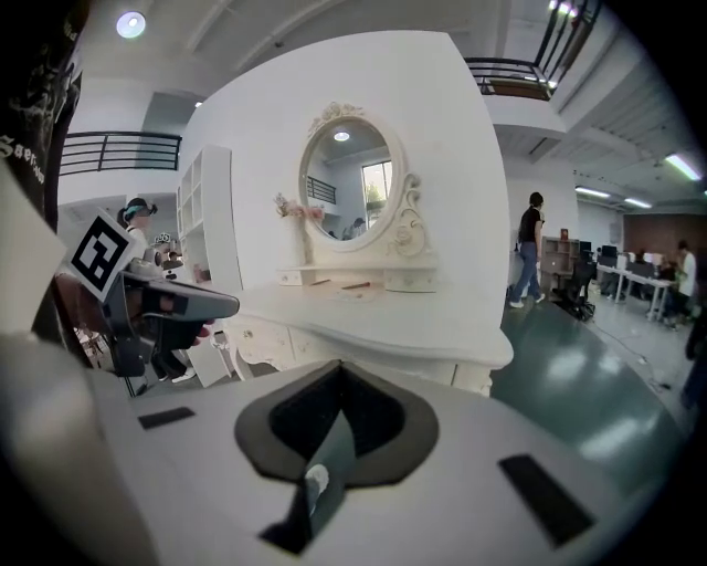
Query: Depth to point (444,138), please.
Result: 451 millimetres
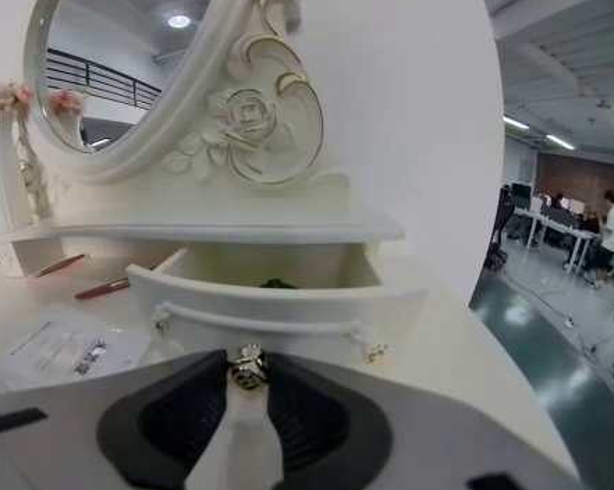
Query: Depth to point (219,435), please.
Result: 83 millimetres
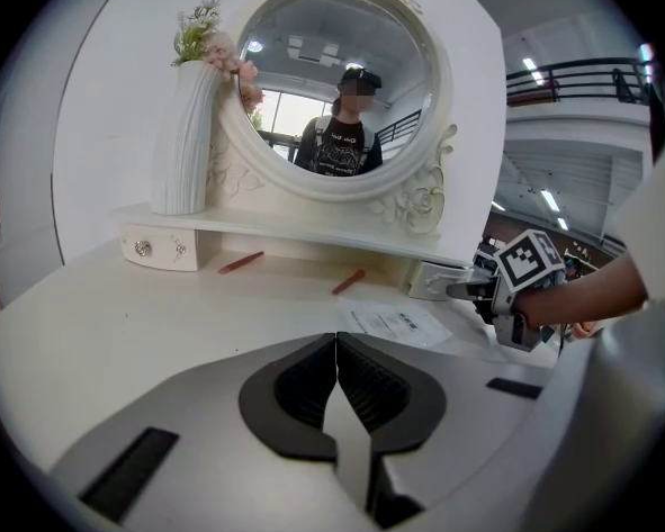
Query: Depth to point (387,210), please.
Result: 370 millimetres
